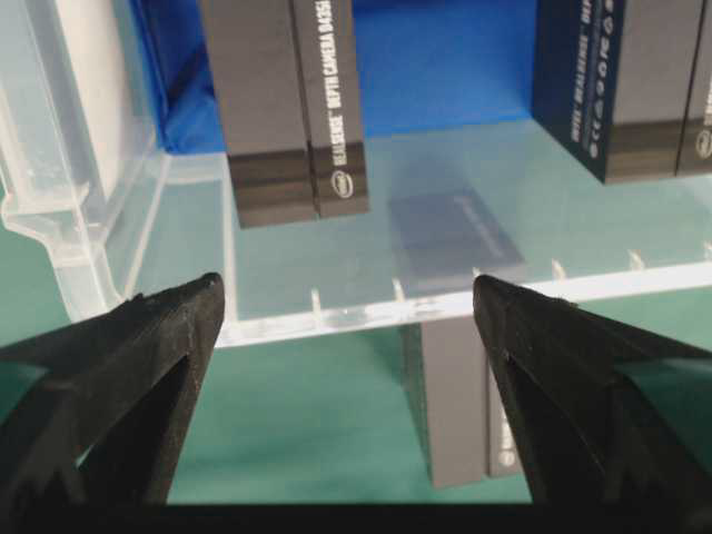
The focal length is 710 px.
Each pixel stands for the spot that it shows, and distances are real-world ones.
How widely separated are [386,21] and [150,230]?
151 millimetres

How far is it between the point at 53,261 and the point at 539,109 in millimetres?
245

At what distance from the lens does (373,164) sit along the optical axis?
1.132 feet

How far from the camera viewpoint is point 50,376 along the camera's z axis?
0.10m

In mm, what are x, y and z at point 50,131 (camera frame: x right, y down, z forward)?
(-87, -38, 208)

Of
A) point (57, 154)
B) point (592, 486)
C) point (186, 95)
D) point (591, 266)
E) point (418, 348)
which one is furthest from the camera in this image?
point (418, 348)

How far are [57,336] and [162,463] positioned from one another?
32 mm

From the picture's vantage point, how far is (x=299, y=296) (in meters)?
0.26

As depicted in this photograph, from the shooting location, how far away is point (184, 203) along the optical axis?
32.1 centimetres

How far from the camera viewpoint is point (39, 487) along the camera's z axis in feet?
0.29

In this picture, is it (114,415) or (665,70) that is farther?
(665,70)

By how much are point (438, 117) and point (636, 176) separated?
0.367 feet

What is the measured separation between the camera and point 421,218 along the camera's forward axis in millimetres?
302

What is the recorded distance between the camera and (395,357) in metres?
0.47

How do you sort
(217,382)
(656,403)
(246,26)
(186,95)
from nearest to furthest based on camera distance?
(656,403) < (246,26) < (186,95) < (217,382)

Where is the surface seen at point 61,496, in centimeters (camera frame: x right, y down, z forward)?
(-3.7, 3.0, 9.1)

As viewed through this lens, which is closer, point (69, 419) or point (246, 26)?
point (69, 419)

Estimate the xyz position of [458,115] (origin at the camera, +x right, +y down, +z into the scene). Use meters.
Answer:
(0.060, -0.077, 0.370)

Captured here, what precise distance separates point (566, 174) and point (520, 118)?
0.196 ft

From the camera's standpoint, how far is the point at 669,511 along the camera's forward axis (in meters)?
0.09

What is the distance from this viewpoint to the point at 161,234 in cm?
29.8

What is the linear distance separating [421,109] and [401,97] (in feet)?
0.04

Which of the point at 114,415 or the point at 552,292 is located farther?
the point at 552,292
